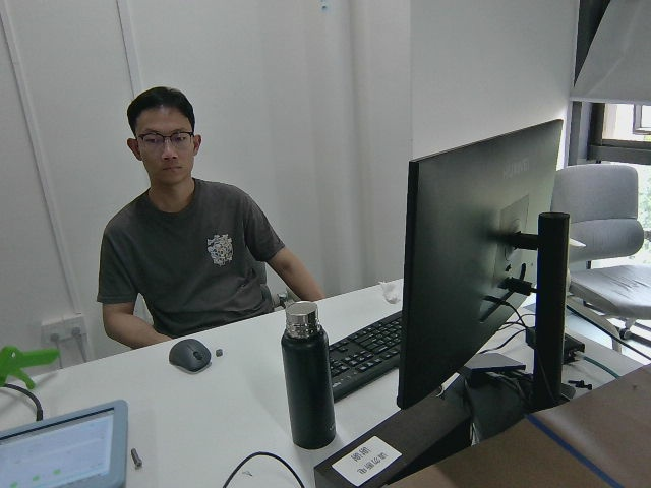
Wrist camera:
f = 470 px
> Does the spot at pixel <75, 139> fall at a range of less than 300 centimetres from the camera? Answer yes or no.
yes
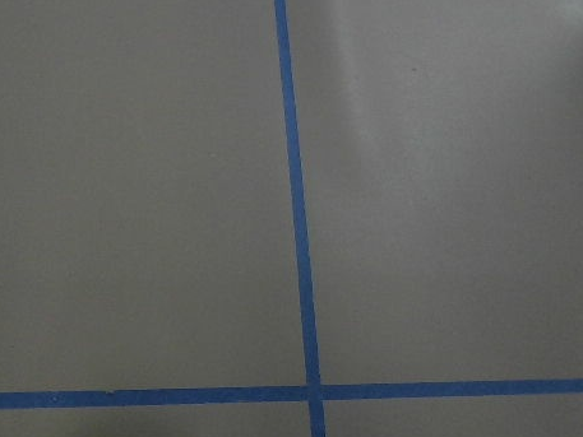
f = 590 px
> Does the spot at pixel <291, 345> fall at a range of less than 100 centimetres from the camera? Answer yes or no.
yes
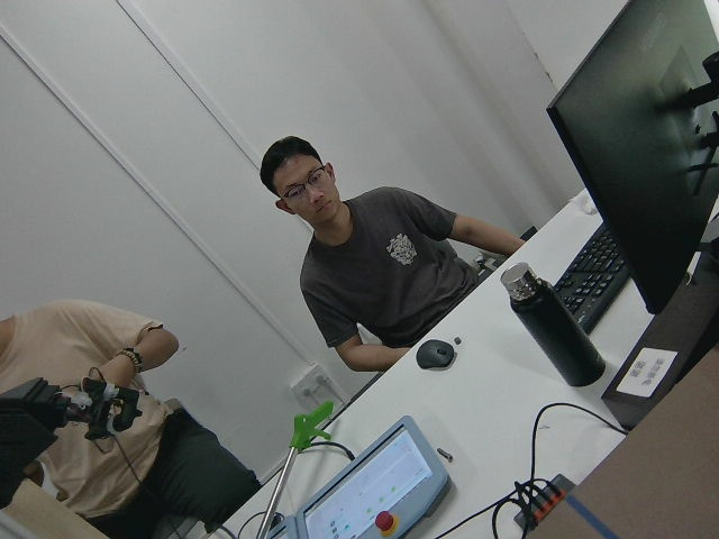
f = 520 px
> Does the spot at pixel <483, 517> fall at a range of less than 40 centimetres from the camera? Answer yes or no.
no
